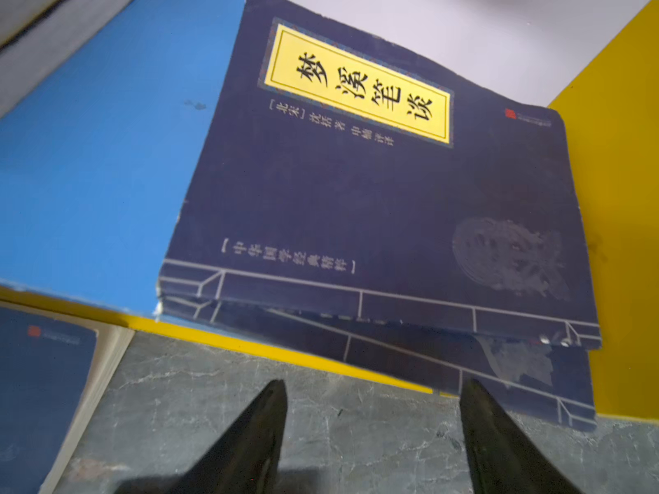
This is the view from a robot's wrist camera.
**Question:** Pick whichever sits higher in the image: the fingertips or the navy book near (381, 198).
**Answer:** In the image, the navy book near (381, 198) appears higher than the fingertips.

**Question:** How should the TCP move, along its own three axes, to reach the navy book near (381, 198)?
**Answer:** 4mm right, 49mm up and 53mm forward, relative to the hand.

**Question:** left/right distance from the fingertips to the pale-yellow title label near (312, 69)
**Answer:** 29mm left or so.

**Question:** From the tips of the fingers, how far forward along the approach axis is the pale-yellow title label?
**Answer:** Roughly 88mm ahead of the tips.

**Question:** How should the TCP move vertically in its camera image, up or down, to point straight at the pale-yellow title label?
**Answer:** Up, toward the pale-yellow title label.

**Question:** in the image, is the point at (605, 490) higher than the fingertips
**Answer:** No.

